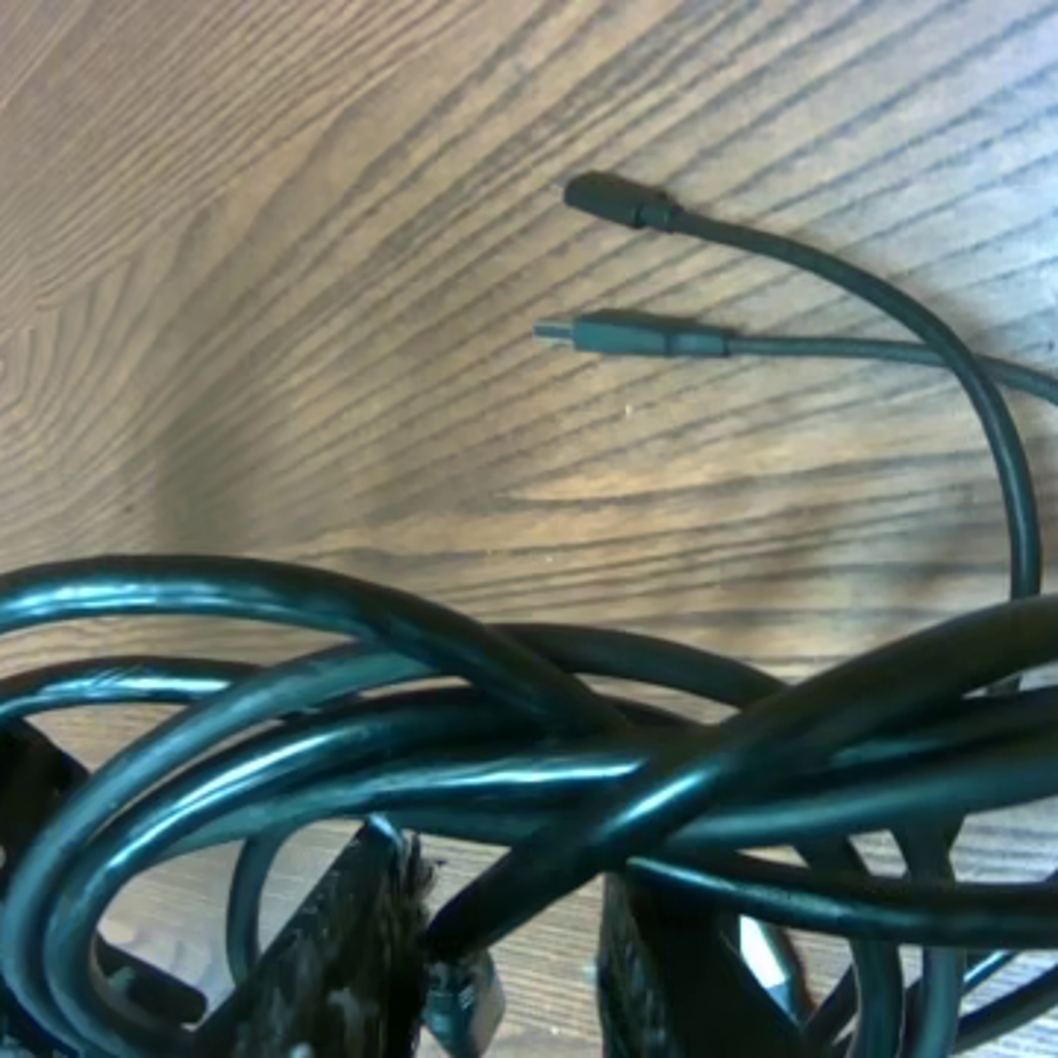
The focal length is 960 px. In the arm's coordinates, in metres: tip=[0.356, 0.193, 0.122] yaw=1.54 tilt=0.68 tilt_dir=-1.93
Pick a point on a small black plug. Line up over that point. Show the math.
Small black plug: pixel (601, 192)
Where the gripper would land: (916, 584)
Gap right in the image ≈ -0.081 m
Gap up in the image ≈ 0.082 m
Image right, in the arm's axes = (cos(yaw), sin(yaw)) = (cos(1.54), sin(1.54)) = (0.031, 1.000)
Image up, in the arm's axes = (-sin(yaw), cos(yaw)) = (-1.000, 0.031)
Move = gap right * image right + gap up * image up = -0.081 * (0.031, 1.000) + 0.082 * (-1.000, 0.031) = (-0.085, -0.078) m
New position = tip + move = (0.356, 0.193) + (-0.085, -0.078) = (0.271, 0.115) m
Length of the move = sqrt((-0.085)^2 + (-0.078)^2) = 0.115 m
Lined up before the move (within 0.02 m)? 0.115 >= 0.02, so no
